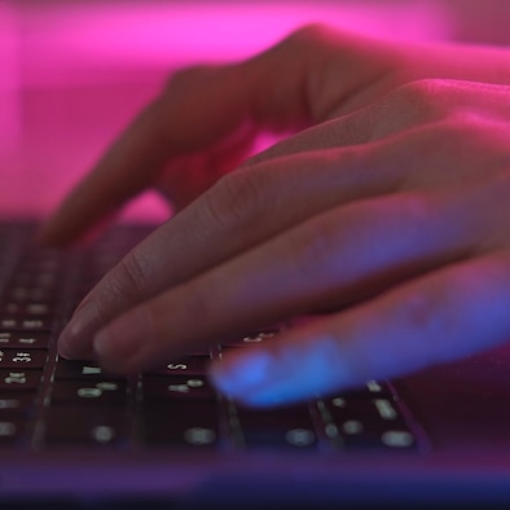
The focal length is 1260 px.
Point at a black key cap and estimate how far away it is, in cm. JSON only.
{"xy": [86, 426], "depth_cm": 26.6}
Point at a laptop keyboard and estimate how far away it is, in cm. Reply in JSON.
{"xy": [86, 400], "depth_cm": 27.9}
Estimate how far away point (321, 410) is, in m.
0.272
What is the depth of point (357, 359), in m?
0.259
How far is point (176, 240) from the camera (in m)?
0.286
